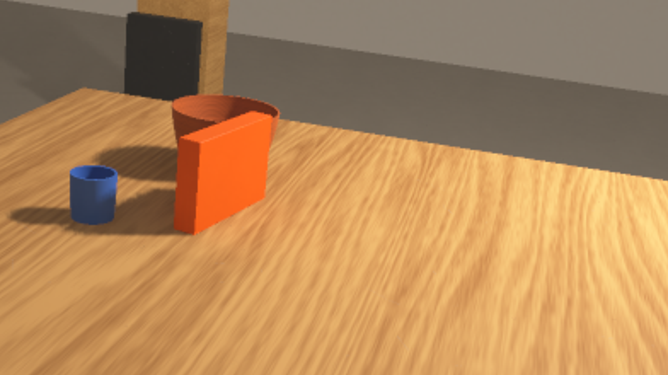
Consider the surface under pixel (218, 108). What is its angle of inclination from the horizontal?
81 deg
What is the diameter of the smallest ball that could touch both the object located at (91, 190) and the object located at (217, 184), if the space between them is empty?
6.4 centimetres
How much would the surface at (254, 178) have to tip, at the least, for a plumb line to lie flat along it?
0 deg
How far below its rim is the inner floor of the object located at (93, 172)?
4.4 centimetres
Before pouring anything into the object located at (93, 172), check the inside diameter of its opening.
4.3 centimetres
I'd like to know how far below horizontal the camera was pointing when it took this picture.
18 deg
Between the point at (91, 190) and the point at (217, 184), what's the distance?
13.0 centimetres
